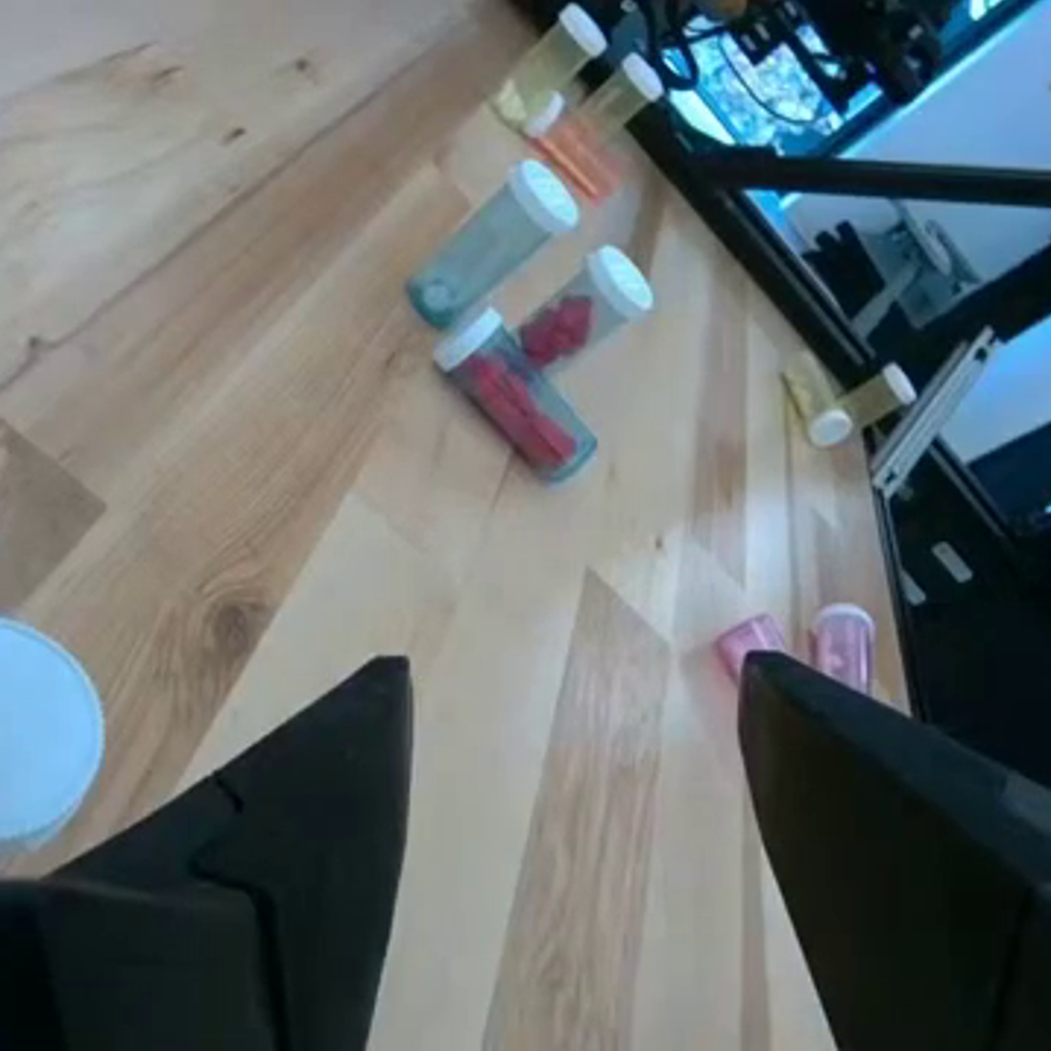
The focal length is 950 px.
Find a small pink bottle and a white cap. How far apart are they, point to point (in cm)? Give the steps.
Small pink bottle: at (841, 625), depth: about 43.4 cm
White cap: at (534, 185), depth: about 30.5 cm
Offset across the image: about 21.3 cm
Depth offset = 43.4 - 30.5 = 12.9 cm
Distance = sqrt(offset across the image^2 + depth offset^2) = sqrt(21.3^2 + 12.9^2) = 24.9 cm
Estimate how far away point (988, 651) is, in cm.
85.4
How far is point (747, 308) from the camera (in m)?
0.66
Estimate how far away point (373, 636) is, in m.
0.24
